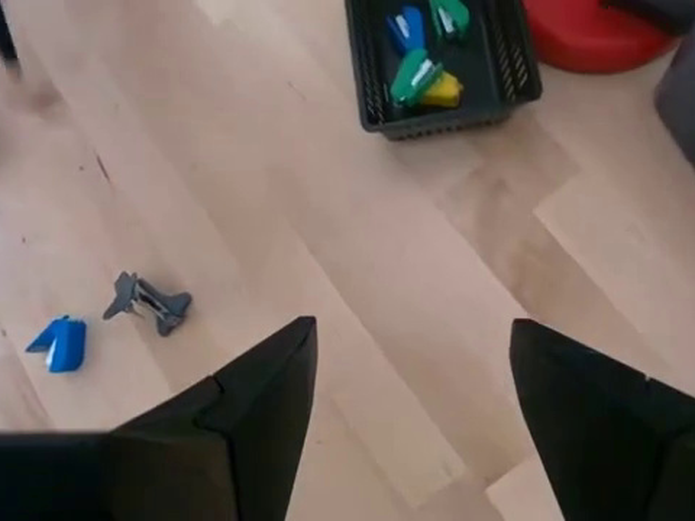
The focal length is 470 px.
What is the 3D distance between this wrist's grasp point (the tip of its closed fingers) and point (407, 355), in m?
0.220

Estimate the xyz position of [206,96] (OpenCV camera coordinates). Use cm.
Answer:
(-11.5, -13.5, 39.2)

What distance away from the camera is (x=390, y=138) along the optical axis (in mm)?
338

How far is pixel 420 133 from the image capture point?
0.328 m

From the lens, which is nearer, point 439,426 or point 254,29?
point 439,426

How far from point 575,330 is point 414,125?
0.560 feet

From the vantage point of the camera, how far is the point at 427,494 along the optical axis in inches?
11.93

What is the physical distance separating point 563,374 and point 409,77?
0.921 feet

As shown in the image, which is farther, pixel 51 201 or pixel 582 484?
pixel 51 201

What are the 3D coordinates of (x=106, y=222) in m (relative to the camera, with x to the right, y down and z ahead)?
(-0.194, -0.031, 0.390)

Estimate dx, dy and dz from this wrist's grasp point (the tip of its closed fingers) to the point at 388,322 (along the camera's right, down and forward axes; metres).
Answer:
(0.012, 0.025, 0.220)

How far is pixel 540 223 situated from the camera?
0.318 meters

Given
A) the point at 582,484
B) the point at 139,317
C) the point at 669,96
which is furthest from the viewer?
the point at 139,317

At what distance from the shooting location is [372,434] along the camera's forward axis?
317mm

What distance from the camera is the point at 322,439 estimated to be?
32.4cm

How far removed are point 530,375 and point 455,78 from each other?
0.303 meters

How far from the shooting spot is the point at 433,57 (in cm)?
35.4

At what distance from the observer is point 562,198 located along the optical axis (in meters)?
0.317

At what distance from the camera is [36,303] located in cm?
39.0

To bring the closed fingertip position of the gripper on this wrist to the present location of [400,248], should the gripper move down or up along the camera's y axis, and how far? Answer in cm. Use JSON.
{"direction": "up", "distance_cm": 2.7}

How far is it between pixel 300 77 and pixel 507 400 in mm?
287

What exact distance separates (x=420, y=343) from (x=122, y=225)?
0.254 m

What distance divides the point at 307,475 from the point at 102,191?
0.277 m

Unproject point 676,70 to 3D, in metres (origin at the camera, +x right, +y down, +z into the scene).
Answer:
(0.201, -0.116, 0.272)

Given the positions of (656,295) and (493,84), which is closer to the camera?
(656,295)

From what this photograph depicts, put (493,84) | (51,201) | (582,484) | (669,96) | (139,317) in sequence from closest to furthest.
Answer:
1. (582,484)
2. (669,96)
3. (493,84)
4. (139,317)
5. (51,201)

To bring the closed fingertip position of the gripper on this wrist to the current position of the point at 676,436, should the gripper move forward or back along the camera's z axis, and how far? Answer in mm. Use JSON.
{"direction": "back", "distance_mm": 53}
